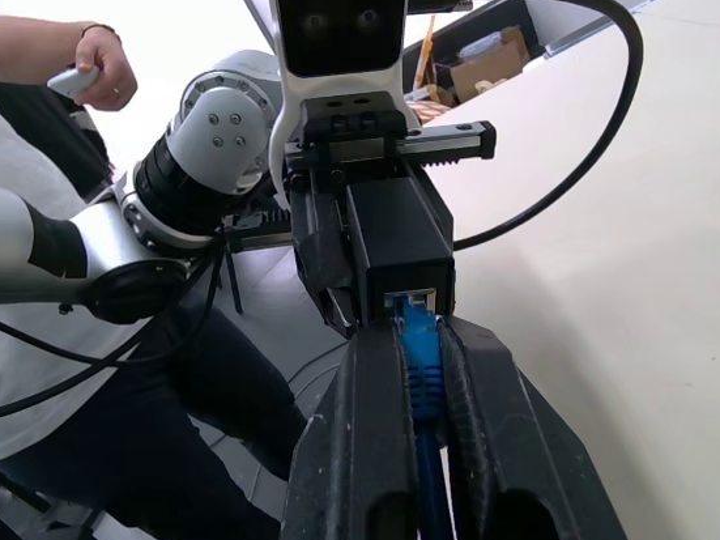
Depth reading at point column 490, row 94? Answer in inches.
25.8 inches.
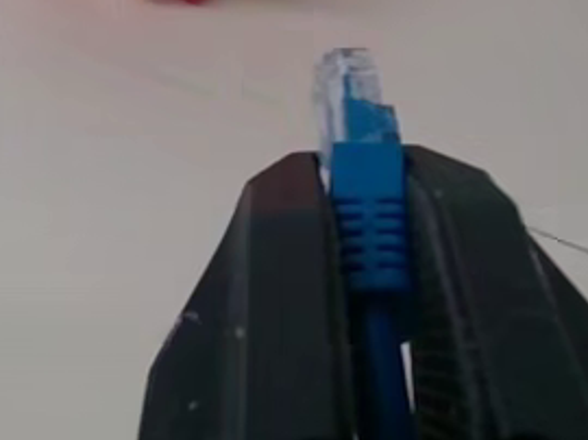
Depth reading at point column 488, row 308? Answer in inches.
2.7 inches.
